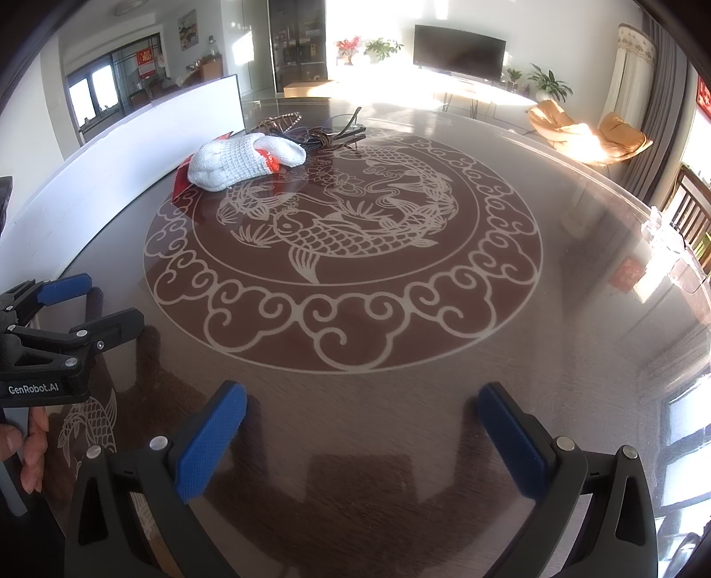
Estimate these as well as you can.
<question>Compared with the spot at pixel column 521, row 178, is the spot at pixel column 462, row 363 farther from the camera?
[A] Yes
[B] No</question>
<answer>[B]</answer>
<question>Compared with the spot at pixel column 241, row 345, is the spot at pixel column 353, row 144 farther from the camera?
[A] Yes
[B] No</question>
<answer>[A]</answer>
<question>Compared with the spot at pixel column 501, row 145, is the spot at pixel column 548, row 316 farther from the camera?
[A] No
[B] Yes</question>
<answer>[A]</answer>
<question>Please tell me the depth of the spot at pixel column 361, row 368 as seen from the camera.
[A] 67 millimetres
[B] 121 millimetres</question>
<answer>[B]</answer>
